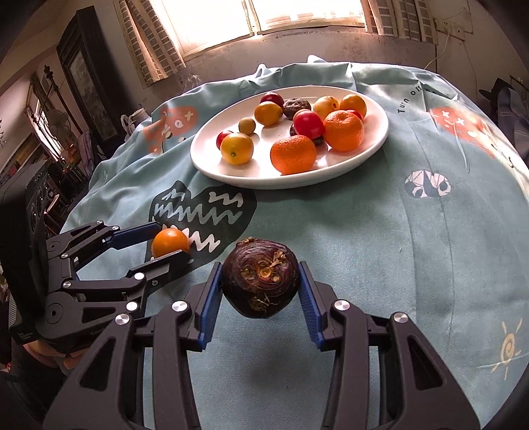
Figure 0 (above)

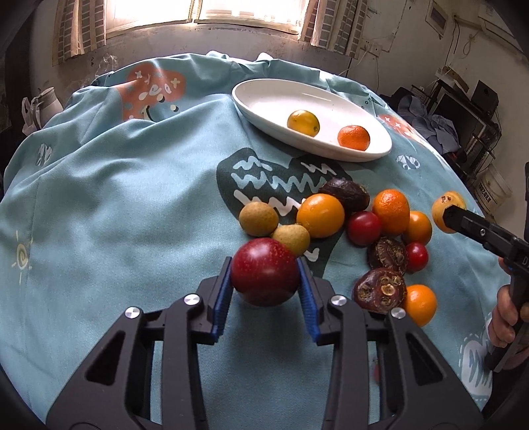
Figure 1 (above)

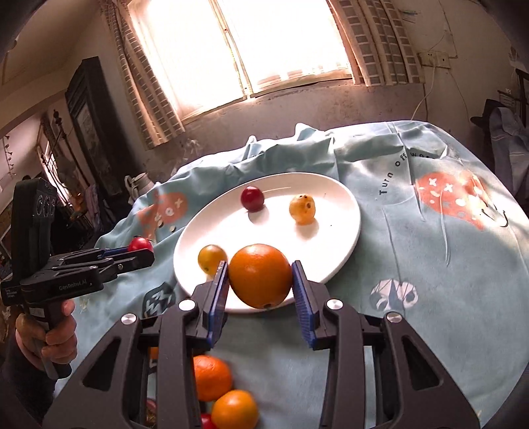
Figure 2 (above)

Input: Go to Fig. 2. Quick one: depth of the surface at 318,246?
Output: Close to 23.6 cm.
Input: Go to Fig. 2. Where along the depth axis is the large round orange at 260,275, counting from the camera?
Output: Close to 10.2 cm.
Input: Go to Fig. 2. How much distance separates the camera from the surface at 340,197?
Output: Estimated at 26.5 cm.
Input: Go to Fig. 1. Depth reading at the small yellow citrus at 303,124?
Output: 21.8 cm from the camera.
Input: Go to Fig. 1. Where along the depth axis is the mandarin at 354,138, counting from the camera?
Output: Roughly 22.7 cm from the viewpoint.
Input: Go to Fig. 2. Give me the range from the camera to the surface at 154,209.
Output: I'd estimate 41.6 cm.
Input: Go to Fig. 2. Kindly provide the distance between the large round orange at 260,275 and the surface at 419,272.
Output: Somewhere around 15.7 cm.
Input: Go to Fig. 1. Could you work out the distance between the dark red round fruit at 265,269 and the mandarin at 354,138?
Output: Straight line: 21.0 cm.
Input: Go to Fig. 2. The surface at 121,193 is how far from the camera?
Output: 140.8 cm.
